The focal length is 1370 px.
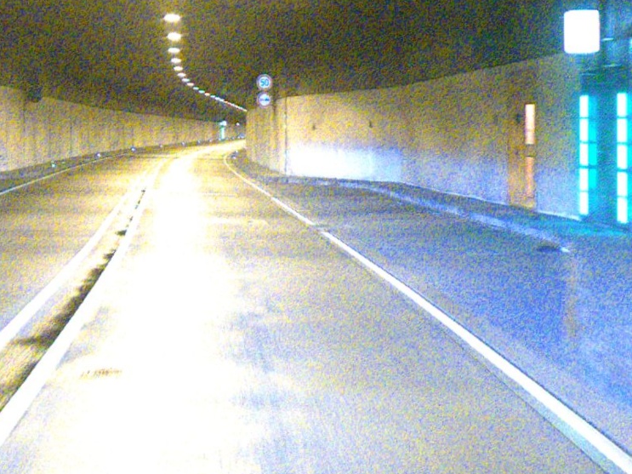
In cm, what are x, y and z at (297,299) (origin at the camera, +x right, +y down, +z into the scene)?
(-17, 55, 1272)

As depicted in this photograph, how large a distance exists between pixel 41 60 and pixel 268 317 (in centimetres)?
4724

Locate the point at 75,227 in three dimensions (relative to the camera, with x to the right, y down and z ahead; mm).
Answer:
(-3793, -142, 21621)

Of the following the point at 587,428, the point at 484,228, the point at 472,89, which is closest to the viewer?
the point at 587,428

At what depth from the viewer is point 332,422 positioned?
745cm

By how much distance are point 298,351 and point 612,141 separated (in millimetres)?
11702

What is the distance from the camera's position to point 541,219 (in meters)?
20.4

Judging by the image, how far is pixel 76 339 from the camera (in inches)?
402

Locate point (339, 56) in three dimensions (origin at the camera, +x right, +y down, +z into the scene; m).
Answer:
(0.75, -5.40, 42.99)

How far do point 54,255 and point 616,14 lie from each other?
8.72 metres

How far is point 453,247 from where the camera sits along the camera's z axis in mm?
18123

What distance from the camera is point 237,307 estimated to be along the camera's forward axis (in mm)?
12095

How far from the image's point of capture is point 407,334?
10700 millimetres

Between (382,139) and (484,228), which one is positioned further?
(382,139)

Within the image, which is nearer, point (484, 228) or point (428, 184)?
point (484, 228)

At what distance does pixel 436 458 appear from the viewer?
6750 millimetres

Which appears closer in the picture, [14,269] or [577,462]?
[577,462]

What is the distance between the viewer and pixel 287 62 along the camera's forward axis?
4779 cm

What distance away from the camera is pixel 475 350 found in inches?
392

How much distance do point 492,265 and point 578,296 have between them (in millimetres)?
2842

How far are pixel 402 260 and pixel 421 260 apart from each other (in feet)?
0.88

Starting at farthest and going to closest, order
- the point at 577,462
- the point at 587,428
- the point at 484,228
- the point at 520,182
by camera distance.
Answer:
the point at 520,182 > the point at 484,228 > the point at 587,428 > the point at 577,462

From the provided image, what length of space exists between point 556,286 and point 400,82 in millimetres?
25444
